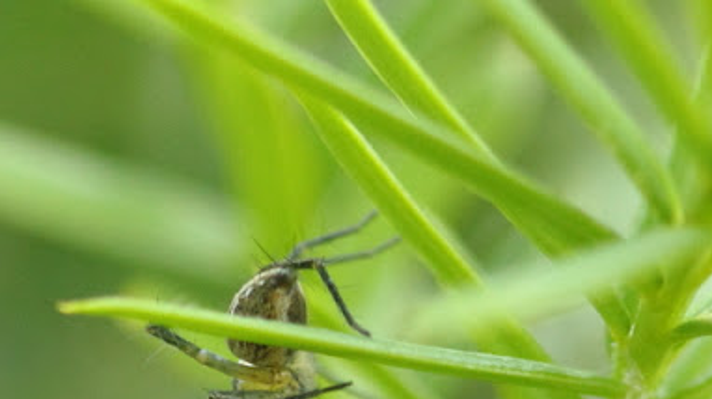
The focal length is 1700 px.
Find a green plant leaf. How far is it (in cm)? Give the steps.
Pixel: (349, 347)
Edge pixels: (64, 302), (617, 386)
Apparent size = √((617 - 64)² + (386 - 302)²) = 559 px
Physical size ≈ 1.7 cm
Distance = focal length × physical size / apparent size = 1700 × 1.7 / 559 = 5.2 cm
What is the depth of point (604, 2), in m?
0.046
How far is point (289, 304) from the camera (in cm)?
7.0
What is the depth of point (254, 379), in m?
0.074
